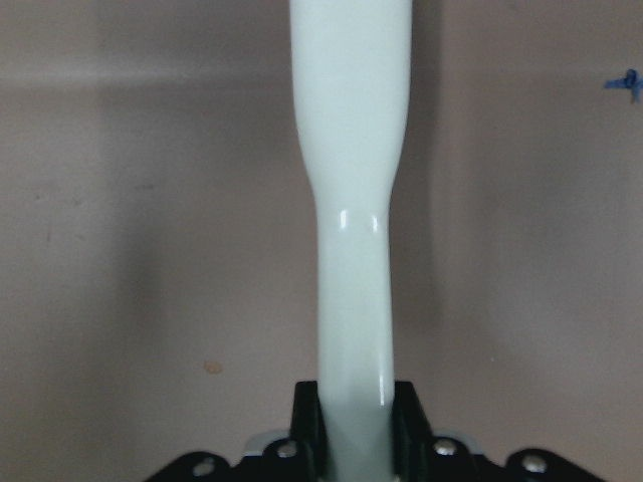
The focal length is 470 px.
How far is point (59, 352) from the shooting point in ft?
0.78

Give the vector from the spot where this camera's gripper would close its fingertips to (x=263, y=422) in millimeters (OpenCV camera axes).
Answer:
(-45, 38, 88)

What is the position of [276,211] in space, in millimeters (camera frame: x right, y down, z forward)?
(-24, -16, 236)

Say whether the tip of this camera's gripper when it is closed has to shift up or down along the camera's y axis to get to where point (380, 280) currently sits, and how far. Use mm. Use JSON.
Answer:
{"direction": "up", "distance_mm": 46}

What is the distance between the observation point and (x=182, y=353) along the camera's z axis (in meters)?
0.24

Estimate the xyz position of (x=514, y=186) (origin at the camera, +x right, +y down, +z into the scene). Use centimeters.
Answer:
(9.8, -2.9, 24.1)

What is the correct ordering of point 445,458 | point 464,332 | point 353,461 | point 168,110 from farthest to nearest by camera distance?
point 464,332
point 168,110
point 353,461
point 445,458

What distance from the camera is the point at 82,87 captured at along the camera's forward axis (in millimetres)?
224

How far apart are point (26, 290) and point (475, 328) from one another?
23.2 cm

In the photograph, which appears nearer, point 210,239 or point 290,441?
point 290,441

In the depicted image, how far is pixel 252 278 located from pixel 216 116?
8.2 cm

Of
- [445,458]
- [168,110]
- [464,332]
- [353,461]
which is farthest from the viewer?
[464,332]

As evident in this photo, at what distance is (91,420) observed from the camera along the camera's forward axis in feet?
0.80

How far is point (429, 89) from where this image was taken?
0.23 metres

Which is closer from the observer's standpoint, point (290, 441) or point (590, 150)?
point (290, 441)

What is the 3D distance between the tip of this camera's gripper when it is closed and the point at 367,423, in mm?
22

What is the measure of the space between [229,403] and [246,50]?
179 millimetres

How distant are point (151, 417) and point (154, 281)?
0.07 m

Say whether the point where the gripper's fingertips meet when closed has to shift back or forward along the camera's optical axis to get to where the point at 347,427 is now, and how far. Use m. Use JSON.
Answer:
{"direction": "back", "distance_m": 0.023}

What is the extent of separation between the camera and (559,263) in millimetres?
247

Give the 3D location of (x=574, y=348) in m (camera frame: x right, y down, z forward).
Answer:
(0.136, 0.058, 0.253)

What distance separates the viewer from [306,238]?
0.24 meters

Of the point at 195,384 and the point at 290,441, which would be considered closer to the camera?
the point at 290,441

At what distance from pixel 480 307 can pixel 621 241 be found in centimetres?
8.3

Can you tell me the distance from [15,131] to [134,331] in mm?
113

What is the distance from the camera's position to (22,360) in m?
0.24

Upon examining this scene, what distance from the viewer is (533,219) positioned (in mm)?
243
